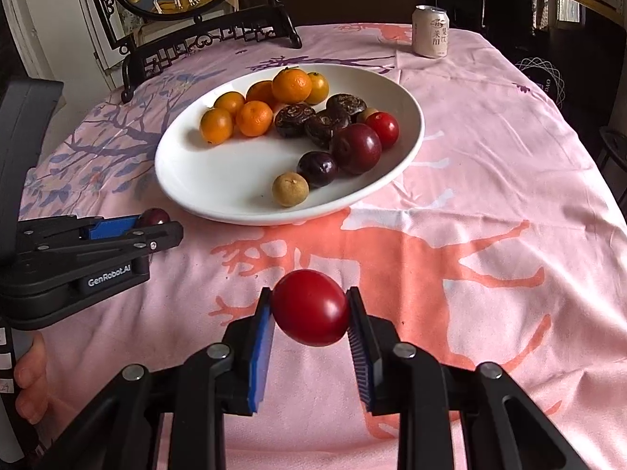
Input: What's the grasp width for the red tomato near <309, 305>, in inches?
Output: 1.1 inches.
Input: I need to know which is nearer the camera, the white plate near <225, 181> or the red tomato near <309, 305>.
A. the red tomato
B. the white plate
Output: A. the red tomato
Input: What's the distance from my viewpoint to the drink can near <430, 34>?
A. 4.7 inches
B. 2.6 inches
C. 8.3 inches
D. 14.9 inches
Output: D. 14.9 inches
